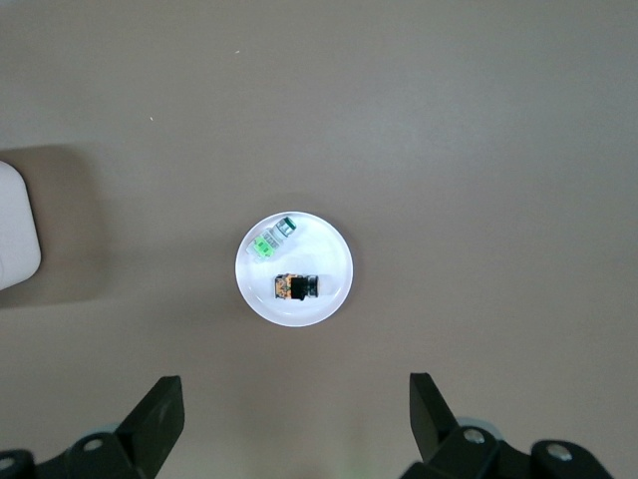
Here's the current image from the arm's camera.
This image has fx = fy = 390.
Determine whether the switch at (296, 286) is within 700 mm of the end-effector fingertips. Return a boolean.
True
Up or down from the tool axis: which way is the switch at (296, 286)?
Down
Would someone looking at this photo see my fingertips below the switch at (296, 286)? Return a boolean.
True
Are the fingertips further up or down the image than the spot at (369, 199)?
Down
